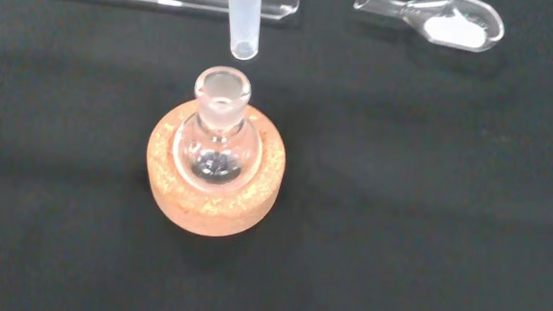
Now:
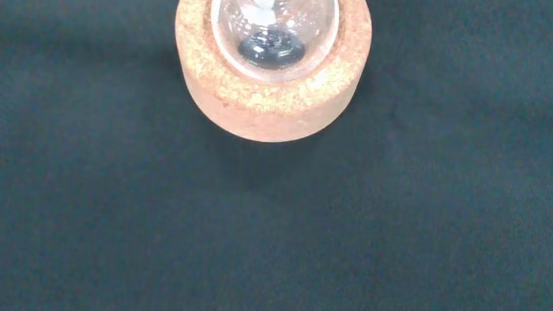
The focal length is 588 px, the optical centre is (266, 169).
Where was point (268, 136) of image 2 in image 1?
[216, 232]
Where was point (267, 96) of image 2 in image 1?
[215, 204]
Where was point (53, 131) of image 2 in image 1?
[54, 238]
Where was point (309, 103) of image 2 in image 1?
[244, 208]
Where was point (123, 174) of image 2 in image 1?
[108, 266]
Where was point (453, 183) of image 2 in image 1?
[349, 259]
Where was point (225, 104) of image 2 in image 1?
[185, 212]
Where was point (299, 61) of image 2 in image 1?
[236, 178]
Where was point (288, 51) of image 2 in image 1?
[228, 172]
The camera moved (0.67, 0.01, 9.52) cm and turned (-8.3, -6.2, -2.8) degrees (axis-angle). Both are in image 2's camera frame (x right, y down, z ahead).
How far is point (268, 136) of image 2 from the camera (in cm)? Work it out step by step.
Match in image 1: (216, 232)
Lens distortion: small
With the camera's turn undone = (216, 232) rotated by (8.3, 6.2, 2.8) degrees = (279, 146)
Disparity in x = 279 − 268 = 11 px
Pixels from centre = 279 − 266 = 13 px
Depth = (focal length × move right − pixels from centre × move ahead) ÷ disparity = (588 × 0.67 − 13 × 9.52) ÷ 11 = (393.96 − 123.76) ÷ 11 = 270.2 ÷ 11 = 24.6 cm
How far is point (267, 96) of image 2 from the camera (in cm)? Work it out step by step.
Match in image 1: (215, 204)
Lens distortion: small
With the camera's turn undone = (215, 204) rotated by (8.3, 6.2, 2.8) degrees = (279, 118)
Disparity in y = 118 − 96 = 22 px
Pixels from centre = 118 − 169 = -51 px
Depth = (focal length × move down − pixels from centre × move ahead) ÷ disparity = (588 × 0.01 − (-51) × 9.52) ÷ 22 = (5.88 − (-485.52)) ÷ 22 = 491.4 ÷ 22 = 22.3 cm
